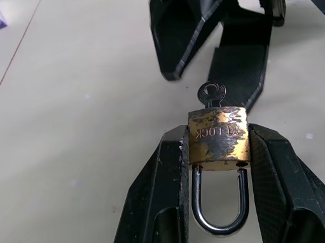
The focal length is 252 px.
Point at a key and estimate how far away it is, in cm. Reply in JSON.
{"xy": [211, 93], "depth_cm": 10.4}
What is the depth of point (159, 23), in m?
0.092
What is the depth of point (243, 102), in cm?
11.4
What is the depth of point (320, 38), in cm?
26.0
